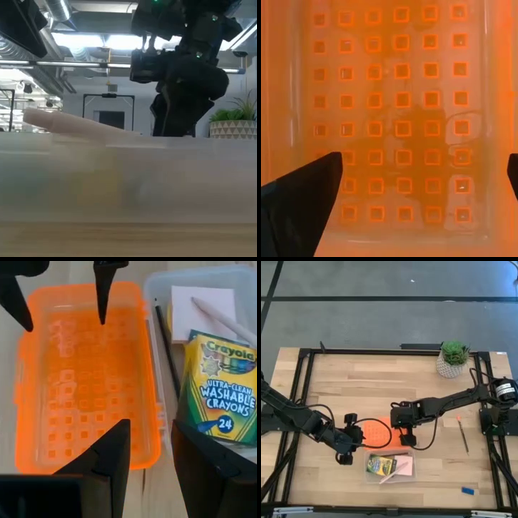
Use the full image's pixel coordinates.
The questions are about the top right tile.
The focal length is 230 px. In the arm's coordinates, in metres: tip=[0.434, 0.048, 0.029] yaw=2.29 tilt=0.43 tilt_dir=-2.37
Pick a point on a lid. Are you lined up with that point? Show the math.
Lid: pixel (404, 107)
Spot straight below the gripper: (422, 163)
Offset right in the picture ~ -0.011 m
Offset up in the picture ~ 0.033 m
Picture right, in the arm's axes = (cos(yaw), sin(yaw)) = (cos(2.29), sin(2.29)) = (-0.659, 0.752)
Picture up, in the arm's axes = (-sin(yaw), cos(yaw)) = (-0.752, -0.659)
Move = offset right * picture right + offset up * picture up = -0.011 * (-0.659, 0.752) + 0.033 * (-0.752, -0.659) = (-0.018, -0.030) m
Target = tip + move = (0.434, 0.048) + (-0.018, -0.030) = (0.416, 0.018) m
Length of the move = sqrt((-0.018)**2 + (-0.030)**2) = 0.035 m
Lined up (within 0.02 m)? 0.035 >= 0.02, so no
